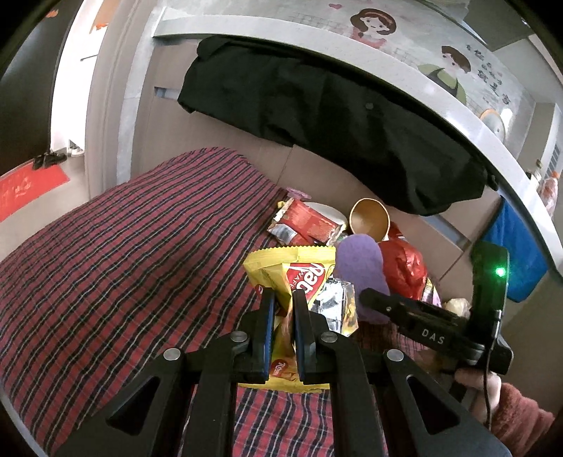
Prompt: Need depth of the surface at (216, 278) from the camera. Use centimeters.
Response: 21 centimeters from the camera.

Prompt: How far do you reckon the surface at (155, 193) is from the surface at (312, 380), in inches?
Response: They're about 12 inches apart.

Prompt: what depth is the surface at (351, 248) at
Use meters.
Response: Approximately 0.24 meters.

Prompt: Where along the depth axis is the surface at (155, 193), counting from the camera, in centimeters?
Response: 27 centimeters or so.

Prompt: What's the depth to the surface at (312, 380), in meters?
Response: Looks like 0.06 meters.

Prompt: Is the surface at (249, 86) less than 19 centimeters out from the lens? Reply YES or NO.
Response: NO.

